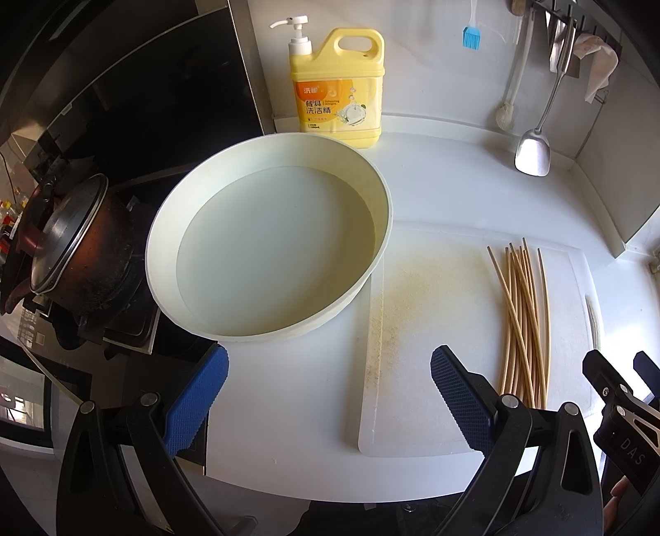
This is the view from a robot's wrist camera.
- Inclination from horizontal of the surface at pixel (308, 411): 0 deg
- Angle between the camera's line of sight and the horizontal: 60 deg
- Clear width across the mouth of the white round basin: 277 mm
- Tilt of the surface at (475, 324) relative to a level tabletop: 1 deg
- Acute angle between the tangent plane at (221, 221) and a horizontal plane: 1 deg
